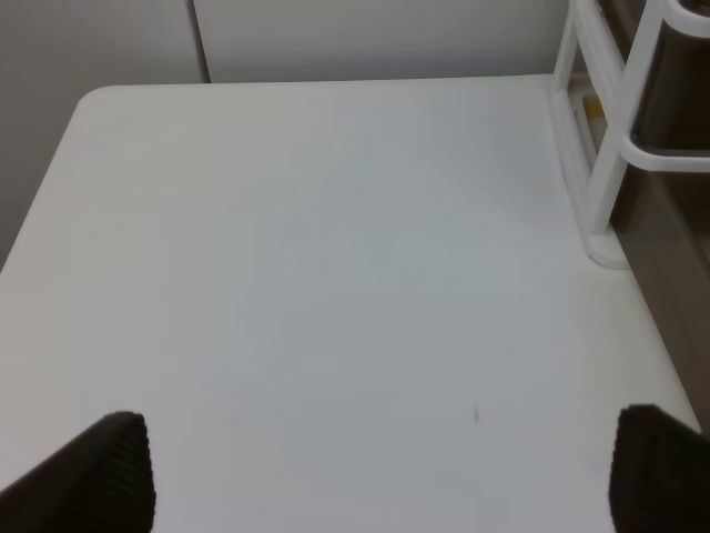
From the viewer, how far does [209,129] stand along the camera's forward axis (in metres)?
0.616

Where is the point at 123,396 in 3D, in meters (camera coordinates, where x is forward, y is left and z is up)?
(0.430, 0.146, -0.085)

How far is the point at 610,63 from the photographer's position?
45.7 cm

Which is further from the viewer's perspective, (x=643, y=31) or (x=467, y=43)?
(x=467, y=43)

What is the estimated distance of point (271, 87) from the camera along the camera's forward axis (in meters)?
0.663

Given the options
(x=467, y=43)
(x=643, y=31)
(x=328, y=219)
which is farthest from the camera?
(x=467, y=43)

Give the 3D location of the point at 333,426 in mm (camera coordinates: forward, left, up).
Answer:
(415, 13, -100)

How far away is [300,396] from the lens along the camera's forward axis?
16.87 inches

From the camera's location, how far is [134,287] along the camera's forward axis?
0.491m

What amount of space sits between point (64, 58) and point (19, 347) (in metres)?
0.360

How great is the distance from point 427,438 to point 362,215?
7.74 inches

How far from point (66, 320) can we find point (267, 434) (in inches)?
6.74

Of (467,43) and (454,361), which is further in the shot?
(467,43)

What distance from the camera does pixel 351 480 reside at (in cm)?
39.2

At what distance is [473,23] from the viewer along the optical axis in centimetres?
67.7

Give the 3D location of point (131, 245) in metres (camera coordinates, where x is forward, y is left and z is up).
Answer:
(0.518, 0.170, 0.013)

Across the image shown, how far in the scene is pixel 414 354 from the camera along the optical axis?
450 mm

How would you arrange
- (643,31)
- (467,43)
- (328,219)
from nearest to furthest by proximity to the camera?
(643,31), (328,219), (467,43)

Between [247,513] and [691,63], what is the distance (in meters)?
0.354

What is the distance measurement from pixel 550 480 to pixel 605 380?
8.2 centimetres

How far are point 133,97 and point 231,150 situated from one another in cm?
13.2

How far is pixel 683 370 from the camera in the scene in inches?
16.55

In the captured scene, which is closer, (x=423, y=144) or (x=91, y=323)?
(x=91, y=323)
